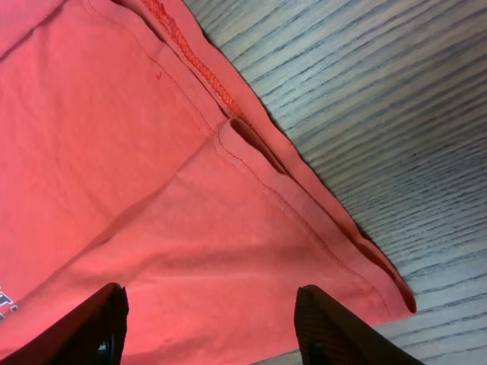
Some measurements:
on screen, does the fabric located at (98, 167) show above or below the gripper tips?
above
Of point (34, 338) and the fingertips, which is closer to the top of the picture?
the fingertips
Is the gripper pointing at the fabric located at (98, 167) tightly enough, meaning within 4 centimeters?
nope
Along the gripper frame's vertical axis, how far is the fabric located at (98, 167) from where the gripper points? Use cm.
down: 2.3 centimeters
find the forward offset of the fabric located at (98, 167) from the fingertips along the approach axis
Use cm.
15.9 centimeters
